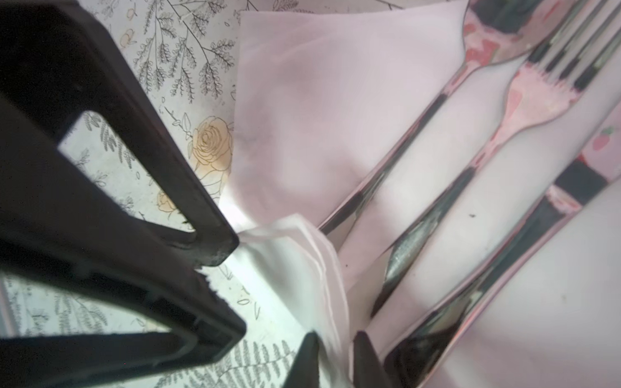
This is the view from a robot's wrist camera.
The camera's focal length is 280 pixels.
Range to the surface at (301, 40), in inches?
5.9
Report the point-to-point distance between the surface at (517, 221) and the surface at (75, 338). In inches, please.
5.3
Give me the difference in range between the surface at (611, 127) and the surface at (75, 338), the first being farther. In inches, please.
0.9
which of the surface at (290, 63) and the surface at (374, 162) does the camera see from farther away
surface at (290, 63)
